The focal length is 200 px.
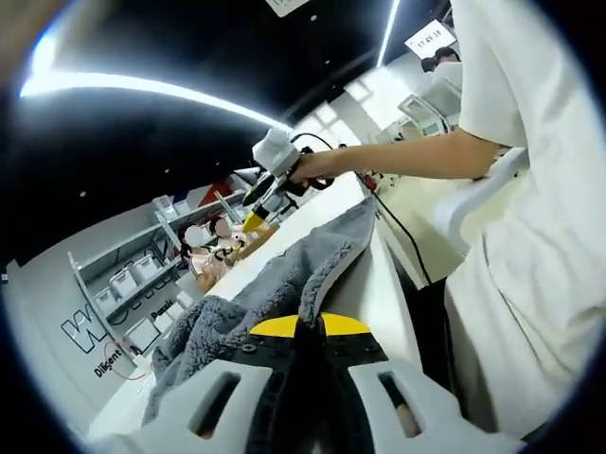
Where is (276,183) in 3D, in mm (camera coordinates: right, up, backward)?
(-58, 84, -375)

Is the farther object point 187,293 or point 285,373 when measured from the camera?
point 187,293

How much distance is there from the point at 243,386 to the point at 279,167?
0.34 m

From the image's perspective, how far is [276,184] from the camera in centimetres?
37.9

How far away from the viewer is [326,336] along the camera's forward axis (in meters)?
0.08

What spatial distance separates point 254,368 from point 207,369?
0.02 metres

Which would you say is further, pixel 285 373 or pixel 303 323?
pixel 303 323

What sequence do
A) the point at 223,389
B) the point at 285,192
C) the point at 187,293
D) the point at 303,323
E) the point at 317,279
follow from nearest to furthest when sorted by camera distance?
the point at 223,389 < the point at 303,323 < the point at 317,279 < the point at 285,192 < the point at 187,293

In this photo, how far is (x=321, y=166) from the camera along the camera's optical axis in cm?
35.6

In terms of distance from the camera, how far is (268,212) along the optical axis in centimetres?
42.6

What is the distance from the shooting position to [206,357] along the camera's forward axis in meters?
0.10

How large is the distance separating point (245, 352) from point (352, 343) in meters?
0.04

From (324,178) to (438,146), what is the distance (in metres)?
0.22

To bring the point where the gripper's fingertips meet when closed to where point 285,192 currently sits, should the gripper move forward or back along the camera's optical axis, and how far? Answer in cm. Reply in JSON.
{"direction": "forward", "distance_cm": 26.5}

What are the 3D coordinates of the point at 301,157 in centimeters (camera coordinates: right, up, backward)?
(-1.1, 13.3, -36.4)

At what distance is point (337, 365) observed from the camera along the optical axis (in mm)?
61

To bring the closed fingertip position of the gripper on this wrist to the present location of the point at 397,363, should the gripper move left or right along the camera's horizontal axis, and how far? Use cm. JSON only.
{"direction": "right", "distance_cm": 3.5}

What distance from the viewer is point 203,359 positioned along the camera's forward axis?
0.325 ft

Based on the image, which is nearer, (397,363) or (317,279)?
(397,363)

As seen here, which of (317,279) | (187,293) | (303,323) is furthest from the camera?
(187,293)

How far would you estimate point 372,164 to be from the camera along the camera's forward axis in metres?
0.34

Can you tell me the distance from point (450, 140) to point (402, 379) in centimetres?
36.0

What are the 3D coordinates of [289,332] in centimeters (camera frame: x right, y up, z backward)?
(-0.9, -5.0, -8.6)

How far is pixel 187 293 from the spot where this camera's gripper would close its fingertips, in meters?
1.77

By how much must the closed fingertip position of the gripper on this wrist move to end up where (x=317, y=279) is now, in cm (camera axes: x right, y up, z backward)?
(1.0, 1.1, -2.3)

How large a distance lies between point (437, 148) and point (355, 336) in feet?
1.09

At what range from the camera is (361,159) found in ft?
1.13
